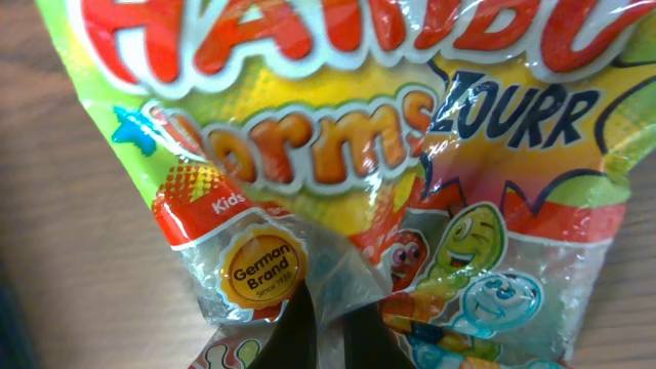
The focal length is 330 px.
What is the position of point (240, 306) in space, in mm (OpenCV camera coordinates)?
(-22, 32, 87)

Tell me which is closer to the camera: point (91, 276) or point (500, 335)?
point (500, 335)

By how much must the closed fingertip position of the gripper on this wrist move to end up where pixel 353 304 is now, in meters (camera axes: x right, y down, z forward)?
(0.007, -0.006, -0.016)

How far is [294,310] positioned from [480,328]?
50 mm

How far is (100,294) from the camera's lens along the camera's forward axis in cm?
11.2

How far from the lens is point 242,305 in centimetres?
8.7

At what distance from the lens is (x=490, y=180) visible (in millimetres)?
86

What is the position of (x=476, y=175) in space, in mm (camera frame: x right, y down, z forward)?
(39, -2, 86)

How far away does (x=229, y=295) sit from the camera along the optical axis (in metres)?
0.09

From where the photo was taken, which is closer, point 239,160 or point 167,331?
point 239,160

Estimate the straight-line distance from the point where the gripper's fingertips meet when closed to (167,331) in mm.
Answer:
59

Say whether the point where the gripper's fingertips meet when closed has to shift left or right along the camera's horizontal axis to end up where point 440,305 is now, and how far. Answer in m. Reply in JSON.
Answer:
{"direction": "right", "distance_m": 0.030}

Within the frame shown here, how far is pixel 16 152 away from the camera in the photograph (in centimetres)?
10.4

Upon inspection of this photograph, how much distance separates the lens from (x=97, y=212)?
106 mm

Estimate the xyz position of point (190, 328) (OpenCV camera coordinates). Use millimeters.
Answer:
(-46, 50, 112)

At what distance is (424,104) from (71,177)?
109 mm

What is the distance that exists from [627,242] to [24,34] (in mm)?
183

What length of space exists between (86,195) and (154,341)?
0.180ft

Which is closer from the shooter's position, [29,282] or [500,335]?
[500,335]

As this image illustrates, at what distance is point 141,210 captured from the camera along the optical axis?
104 mm

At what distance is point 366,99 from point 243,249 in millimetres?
49

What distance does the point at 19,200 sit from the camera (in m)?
0.11

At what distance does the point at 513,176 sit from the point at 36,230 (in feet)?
0.48

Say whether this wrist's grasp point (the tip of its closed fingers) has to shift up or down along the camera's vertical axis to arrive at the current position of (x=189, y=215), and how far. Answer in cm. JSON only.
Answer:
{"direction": "up", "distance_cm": 2.6}

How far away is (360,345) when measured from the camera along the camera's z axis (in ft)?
0.20
